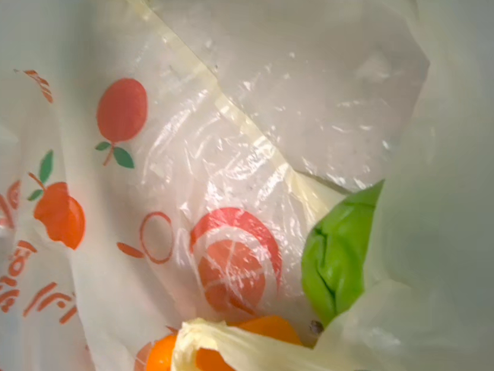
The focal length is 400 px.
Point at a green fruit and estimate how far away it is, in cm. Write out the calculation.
Pixel: (339, 235)
Opposite edges: (305, 245), (365, 255)
Apparent span = sqrt((365 - 305)^2 + (255 - 245)^2) = 61 px
Actual span ≈ 2.9 cm
Depth = focal length * actual span / apparent span = 400 * 2.9 / 61 = 19.0 cm
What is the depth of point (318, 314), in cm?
20.0
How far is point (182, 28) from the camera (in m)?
0.26
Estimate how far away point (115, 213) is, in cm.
25.0
